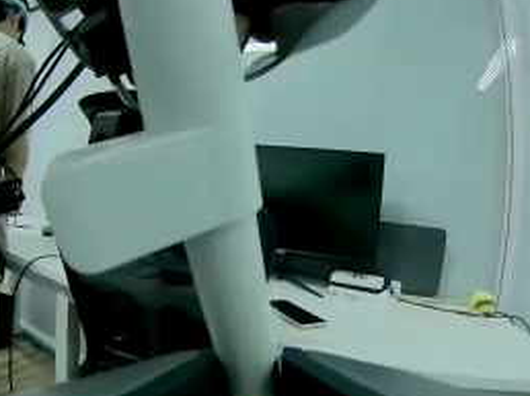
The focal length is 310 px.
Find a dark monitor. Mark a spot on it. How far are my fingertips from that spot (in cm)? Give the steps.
Where the fingertips would meet: pixel (233, 338), depth ≈ 10.7 cm
Dark monitor: pixel (319, 195), depth ≈ 99.4 cm
Forward = object depth − fingertip depth = 99.4 − 10.7 = 88.7 cm
Right of the fingertips ≈ 22.6 cm
Down from the fingertips ≈ -4.5 cm
Straight-line distance = √(forward² + right² + down²) = √(88.7² + 22.6² + (-4.5)²) = 91.6 cm
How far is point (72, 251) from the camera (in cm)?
6.7
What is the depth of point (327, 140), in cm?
115.8
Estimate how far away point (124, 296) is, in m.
0.616
